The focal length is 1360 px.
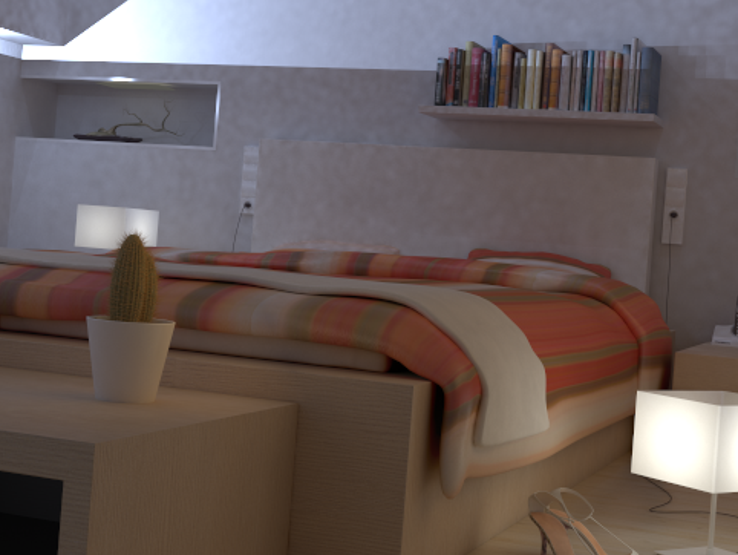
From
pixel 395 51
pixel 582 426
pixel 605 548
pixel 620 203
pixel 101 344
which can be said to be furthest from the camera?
pixel 395 51

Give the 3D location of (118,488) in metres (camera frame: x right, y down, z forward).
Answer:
(-0.34, 0.28, 1.84)

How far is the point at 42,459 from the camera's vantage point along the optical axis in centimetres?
180

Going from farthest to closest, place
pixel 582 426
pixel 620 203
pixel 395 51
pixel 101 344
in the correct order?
1. pixel 395 51
2. pixel 620 203
3. pixel 582 426
4. pixel 101 344

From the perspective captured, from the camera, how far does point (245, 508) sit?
87.0 inches

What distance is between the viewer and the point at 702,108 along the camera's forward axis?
5.09 meters

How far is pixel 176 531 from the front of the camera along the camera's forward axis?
6.57 feet

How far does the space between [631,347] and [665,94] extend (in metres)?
1.54

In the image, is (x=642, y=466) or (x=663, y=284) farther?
(x=663, y=284)

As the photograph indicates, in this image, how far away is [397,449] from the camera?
231 cm

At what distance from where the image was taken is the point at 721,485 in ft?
8.59

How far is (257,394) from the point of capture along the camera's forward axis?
94.5 inches

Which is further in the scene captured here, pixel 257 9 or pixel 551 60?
pixel 257 9

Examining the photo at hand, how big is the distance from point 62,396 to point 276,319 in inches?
17.2

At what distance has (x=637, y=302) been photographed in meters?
4.18

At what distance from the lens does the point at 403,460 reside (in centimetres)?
230

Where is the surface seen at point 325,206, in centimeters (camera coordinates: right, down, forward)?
(-18, -29, 554)

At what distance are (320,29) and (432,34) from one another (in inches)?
19.6

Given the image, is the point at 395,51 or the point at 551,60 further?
the point at 395,51

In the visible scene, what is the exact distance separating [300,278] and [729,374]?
5.97 ft

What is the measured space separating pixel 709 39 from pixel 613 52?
0.39m

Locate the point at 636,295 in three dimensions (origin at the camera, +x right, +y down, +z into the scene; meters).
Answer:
(0.84, 0.05, 4.24)

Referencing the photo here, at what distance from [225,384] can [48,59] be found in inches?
161
